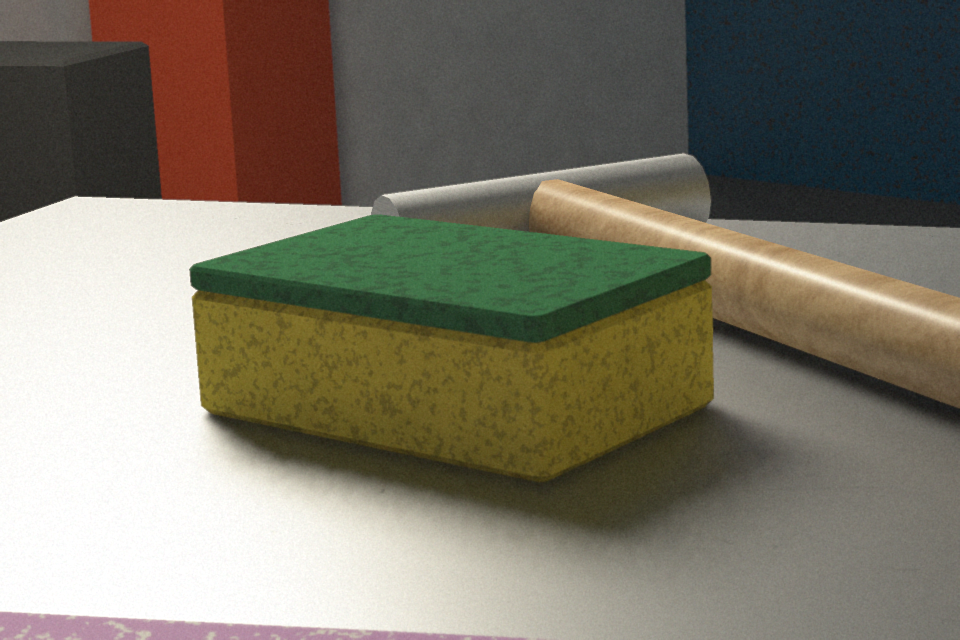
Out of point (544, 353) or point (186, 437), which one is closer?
point (544, 353)

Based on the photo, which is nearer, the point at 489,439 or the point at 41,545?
the point at 41,545

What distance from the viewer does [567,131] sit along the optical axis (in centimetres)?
420.6

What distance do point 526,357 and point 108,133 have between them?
3.977 feet

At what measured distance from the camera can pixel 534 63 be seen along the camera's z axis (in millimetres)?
4108

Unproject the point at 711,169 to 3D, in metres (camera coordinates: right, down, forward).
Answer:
(0.501, -0.326, 4.455)

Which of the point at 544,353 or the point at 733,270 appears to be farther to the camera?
the point at 733,270

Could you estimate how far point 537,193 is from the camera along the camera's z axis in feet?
2.124

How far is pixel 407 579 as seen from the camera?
396mm

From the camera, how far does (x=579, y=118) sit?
4.226 metres

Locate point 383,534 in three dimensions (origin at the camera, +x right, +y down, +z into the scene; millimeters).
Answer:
(-20, 44, 421)

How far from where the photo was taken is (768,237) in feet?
2.219

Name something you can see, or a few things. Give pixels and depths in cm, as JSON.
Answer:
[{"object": "sponge", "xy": [457, 340], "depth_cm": 45.1}]

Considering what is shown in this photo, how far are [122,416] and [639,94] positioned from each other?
389.3 centimetres

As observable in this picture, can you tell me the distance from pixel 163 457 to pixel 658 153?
3.988m

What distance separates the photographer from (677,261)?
481 millimetres

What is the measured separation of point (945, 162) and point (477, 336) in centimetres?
371.1

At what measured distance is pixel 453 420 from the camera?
45.7 cm
